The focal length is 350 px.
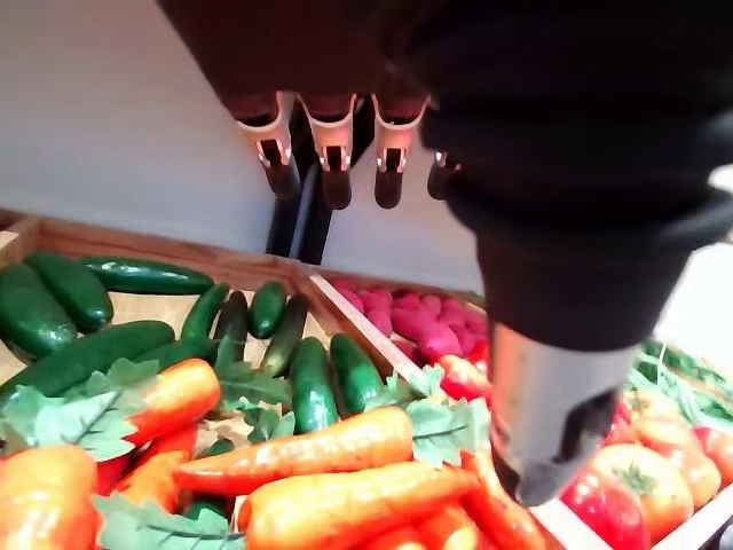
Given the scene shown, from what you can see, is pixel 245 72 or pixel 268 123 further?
pixel 268 123

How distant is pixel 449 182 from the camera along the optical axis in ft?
0.22

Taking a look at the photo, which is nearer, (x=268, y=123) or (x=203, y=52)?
(x=203, y=52)

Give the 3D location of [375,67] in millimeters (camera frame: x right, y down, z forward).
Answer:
(0, -42, 67)

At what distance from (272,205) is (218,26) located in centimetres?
57.4

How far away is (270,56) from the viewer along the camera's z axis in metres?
0.07

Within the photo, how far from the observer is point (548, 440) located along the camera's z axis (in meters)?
0.07

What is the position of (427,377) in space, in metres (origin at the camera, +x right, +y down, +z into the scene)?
(0.044, 0.079, 0.298)

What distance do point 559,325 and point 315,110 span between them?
0.371ft

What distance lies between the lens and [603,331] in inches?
2.38

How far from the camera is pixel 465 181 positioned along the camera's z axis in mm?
62

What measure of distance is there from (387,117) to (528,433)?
0.12 meters

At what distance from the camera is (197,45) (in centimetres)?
7.4

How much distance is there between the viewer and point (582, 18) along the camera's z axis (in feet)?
0.13

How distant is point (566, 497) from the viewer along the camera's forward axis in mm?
205

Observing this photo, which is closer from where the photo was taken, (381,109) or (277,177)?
(381,109)

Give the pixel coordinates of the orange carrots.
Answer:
(308, 453)
